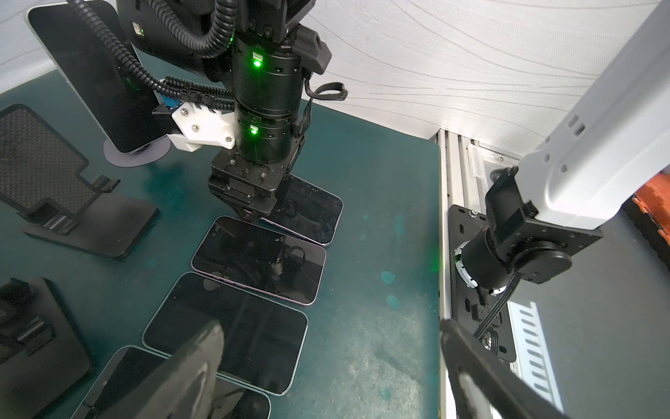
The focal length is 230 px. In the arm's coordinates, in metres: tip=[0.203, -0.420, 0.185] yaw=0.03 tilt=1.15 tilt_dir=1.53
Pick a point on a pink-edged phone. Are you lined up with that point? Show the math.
Pink-edged phone: at (309, 214)
Going straight down, the gripper lands at: (299, 375)
Error right in the picture ≈ 0.000 m
Error up in the picture ≈ 0.177 m
Picture right, in the arm's axes = (cos(yaw), sin(yaw)) = (cos(0.03), sin(0.03)) = (1.000, 0.030)
Picture up, in the arm's axes = (-sin(yaw), cos(yaw)) = (-0.030, 1.000)
Move = error right · picture right + error up · picture up = 0.000 · (1.000, 0.030) + 0.177 · (-0.030, 1.000) = (-0.005, 0.177) m
New position = tip + move = (0.203, -0.420) + (-0.005, 0.177) = (0.198, -0.243) m
Distance to move = √((-0.005)² + 0.177²) = 0.177 m
Lined up (within 0.02 m)? 0.177 ≥ 0.02, so no
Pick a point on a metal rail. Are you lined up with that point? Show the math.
Metal rail: at (457, 189)
Going straight down, the gripper lands at: (299, 375)
Error right in the picture ≈ 0.262 m
Error up in the picture ≈ 0.256 m
Picture right, in the arm's axes = (cos(yaw), sin(yaw)) = (cos(0.03), sin(0.03)) = (1.000, 0.030)
Picture up, in the arm's axes = (-sin(yaw), cos(yaw)) = (-0.030, 1.000)
Move = error right · picture right + error up · picture up = 0.262 · (1.000, 0.030) + 0.256 · (-0.030, 1.000) = (0.254, 0.264) m
New position = tip + move = (0.203, -0.420) + (0.254, 0.264) = (0.457, -0.156) m
Distance to move = √(0.254² + 0.264²) = 0.366 m
Lined up (within 0.02 m)? 0.366 ≥ 0.02, so no
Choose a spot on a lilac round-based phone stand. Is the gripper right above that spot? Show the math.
Lilac round-based phone stand: at (134, 156)
Going straight down, the gripper lands at: (299, 375)
Error right in the picture ≈ -0.257 m
Error up in the picture ≈ 0.244 m
Picture right, in the arm's axes = (cos(yaw), sin(yaw)) = (cos(0.03), sin(0.03)) = (1.000, 0.030)
Picture up, in the arm's axes = (-sin(yaw), cos(yaw)) = (-0.030, 1.000)
Move = error right · picture right + error up · picture up = -0.257 · (1.000, 0.030) + 0.244 · (-0.030, 1.000) = (-0.264, 0.236) m
New position = tip + move = (0.203, -0.420) + (-0.264, 0.236) = (-0.061, -0.184) m
Distance to move = √((-0.264)² + 0.236²) = 0.354 m
Lined up (within 0.02 m)? 0.354 ≥ 0.02, so no
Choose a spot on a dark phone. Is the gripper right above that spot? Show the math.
Dark phone: at (90, 73)
Going straight down, the gripper lands at: (299, 375)
Error right in the picture ≈ -0.245 m
Error up in the picture ≈ 0.235 m
Picture right, in the arm's axes = (cos(yaw), sin(yaw)) = (cos(0.03), sin(0.03)) = (1.000, 0.030)
Picture up, in the arm's axes = (-sin(yaw), cos(yaw)) = (-0.030, 1.000)
Move = error right · picture right + error up · picture up = -0.245 · (1.000, 0.030) + 0.235 · (-0.030, 1.000) = (-0.252, 0.228) m
New position = tip + move = (0.203, -0.420) + (-0.252, 0.228) = (-0.049, -0.192) m
Distance to move = √((-0.252)² + 0.228²) = 0.340 m
Lined up (within 0.02 m)? 0.340 ≥ 0.02, so no
